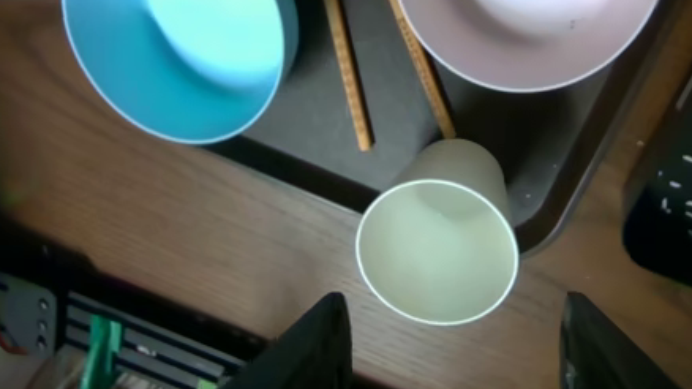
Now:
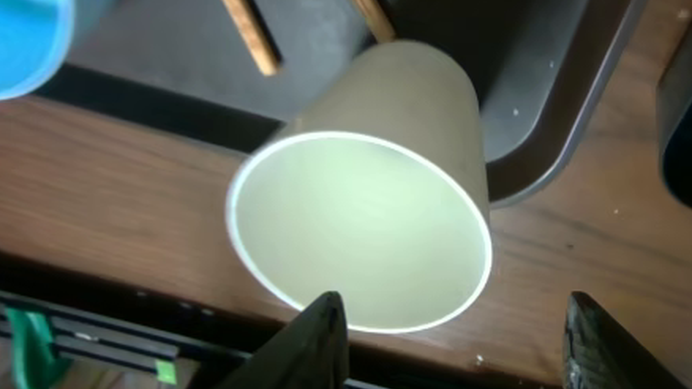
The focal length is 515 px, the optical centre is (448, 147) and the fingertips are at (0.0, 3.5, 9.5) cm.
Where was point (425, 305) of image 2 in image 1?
[465, 305]
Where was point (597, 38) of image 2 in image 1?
[586, 152]
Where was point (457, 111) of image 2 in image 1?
[496, 185]
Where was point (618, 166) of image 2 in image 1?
[592, 243]
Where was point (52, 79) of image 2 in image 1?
[229, 137]
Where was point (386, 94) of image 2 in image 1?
[460, 167]
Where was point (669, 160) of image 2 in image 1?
[627, 231]
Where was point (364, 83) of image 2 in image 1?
[445, 160]
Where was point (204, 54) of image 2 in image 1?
[320, 133]
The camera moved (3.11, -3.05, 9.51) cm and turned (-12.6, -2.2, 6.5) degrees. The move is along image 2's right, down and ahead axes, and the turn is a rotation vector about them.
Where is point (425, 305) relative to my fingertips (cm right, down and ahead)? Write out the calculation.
Match in image 1: (465, 305)
Lens distortion: small
Without the rotation = (465, 305) rotated by (12.6, 2.2, -6.5) degrees = (495, 184)
Disparity in y = 184 - 305 = -121 px
Pixels from centre = 184 - 147 = 37 px
Depth = (focal length * move down - pixels from centre * move ahead) / disparity = (515 * (-3.05) - 37 * 9.51) / (-121) = (-1570.75 - 351.87) / (-121) = -1922.62 / (-121) = 15.9 cm
Right of the camera = (x - centre x) * depth / focal length = (425 - 448) * 15.9 / 515 = -0.7 cm
Down from the camera = (y - centre y) * depth / focal length = (305 - 147) * 15.9 / 515 = 4.9 cm
Offset = (right, down, depth) - fingertips = (-0.7, 4.9, 15.9) - (0.0, 3.5, 9.5) = (-0.7, 1.4, 6.4) cm
Is that point where the fingertips would close? no
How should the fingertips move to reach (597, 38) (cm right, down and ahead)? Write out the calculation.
Match in image 1: (586, 152)
Lens distortion: small
Without the rotation = (586, 152) rotated by (12.6, 2.2, -6.5) degrees = (604, 19)
Disparity in y = 19 - 38 = -19 px
Pixels from centre = 19 - 147 = -128 px
Depth = (focal length * move down - pixels from centre * move ahead) / disparity = (515 * (-3.05) - (-128) * 9.51) / (-19) = (-1570.75 - (-1217.28)) / (-19) = -353.47 / (-19) = 18.6 cm
Right of the camera = (x - centre x) * depth / focal length = (597 - 448) * 18.6 / 515 = 5.4 cm
Down from the camera = (y - centre y) * depth / focal length = (38 - 147) * 18.6 / 515 = -3.9 cm
Offset = (right, down, depth) - fingertips = (5.4, -3.9, 18.6) - (0.0, 3.5, 9.5) = (5.4, -7.4, 9.1) cm
Is that point where the fingertips would close? no
